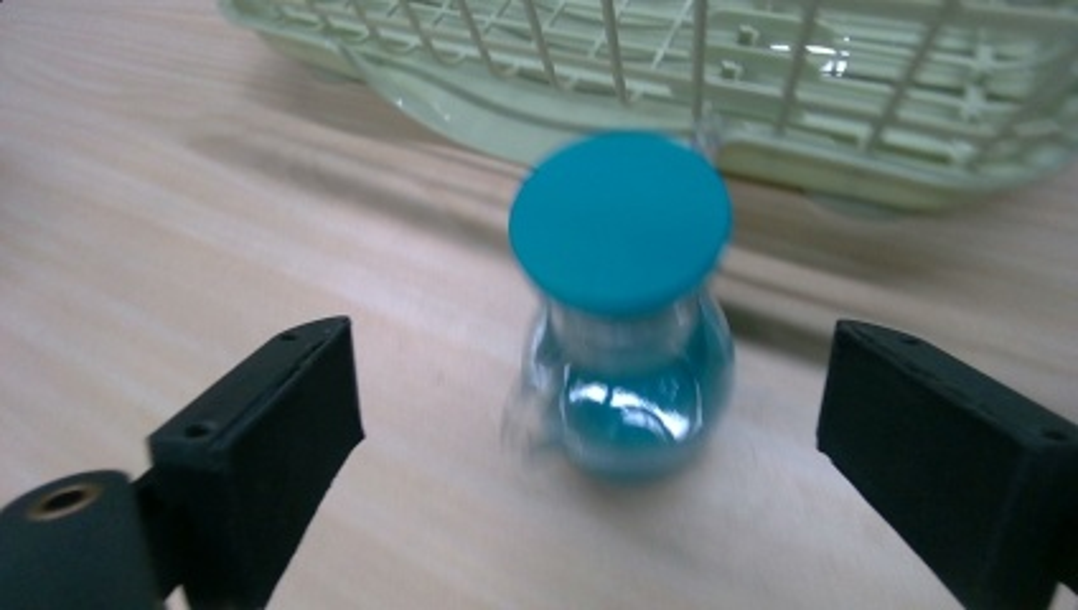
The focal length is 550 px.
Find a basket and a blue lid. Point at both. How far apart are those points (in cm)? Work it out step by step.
Basket: at (794, 64), depth ≈ 16.6 cm
Blue lid: at (624, 217), depth ≈ 10.6 cm
Gap in the image plane ≈ 8.3 cm
Depth gap = 16.6 - 10.6 = 6.0 cm
Distance = sqrt(gap in the image plane^2 + depth gap^2) = sqrt(8.3^2 + 6.0^2) = 10.2 cm
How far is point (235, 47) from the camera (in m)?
0.357
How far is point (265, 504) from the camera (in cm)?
6.8
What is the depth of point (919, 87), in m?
0.227
